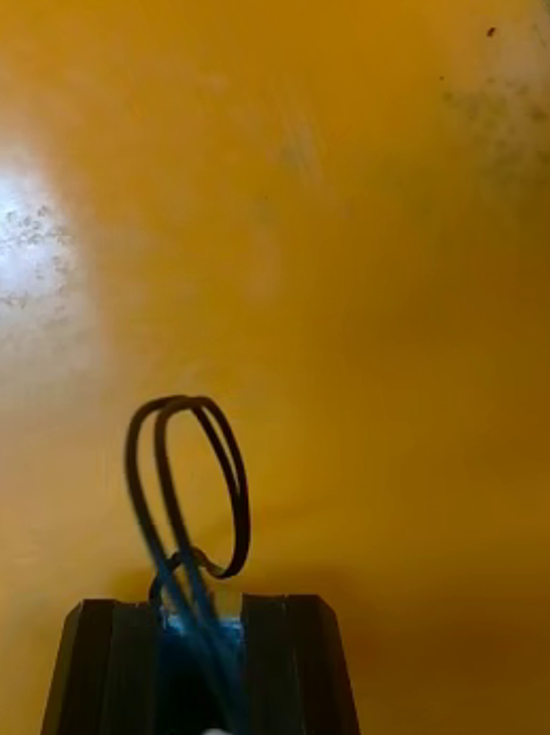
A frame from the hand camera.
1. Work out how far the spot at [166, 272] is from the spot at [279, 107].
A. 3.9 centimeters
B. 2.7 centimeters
B. 2.7 centimeters
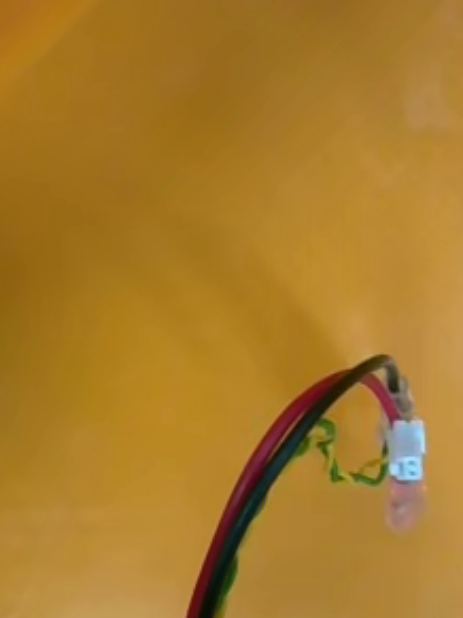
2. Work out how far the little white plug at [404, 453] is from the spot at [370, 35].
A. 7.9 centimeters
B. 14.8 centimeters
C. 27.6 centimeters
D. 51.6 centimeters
A. 7.9 centimeters
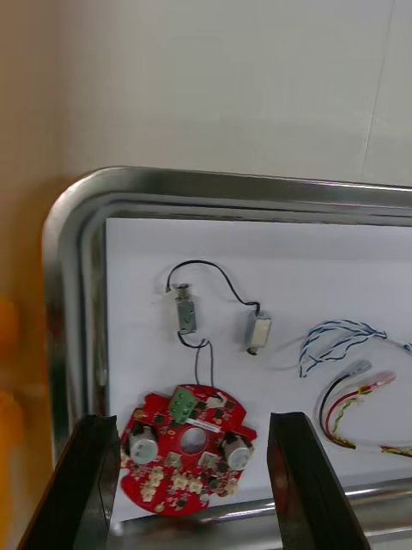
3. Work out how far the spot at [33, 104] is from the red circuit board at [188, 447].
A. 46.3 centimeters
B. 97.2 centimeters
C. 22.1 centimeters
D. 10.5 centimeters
C. 22.1 centimeters
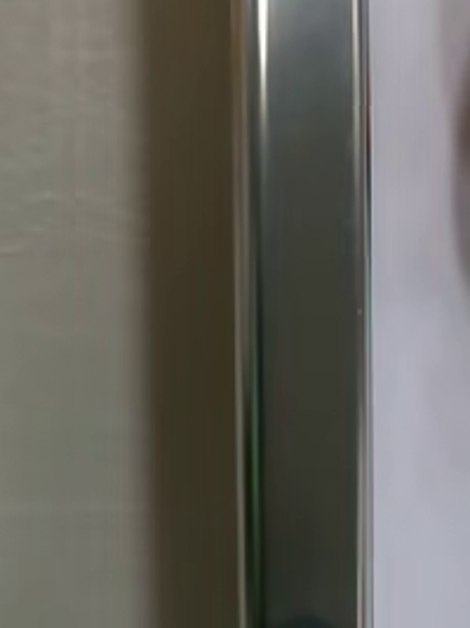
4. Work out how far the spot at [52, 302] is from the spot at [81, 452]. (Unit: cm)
1.8 centimeters.
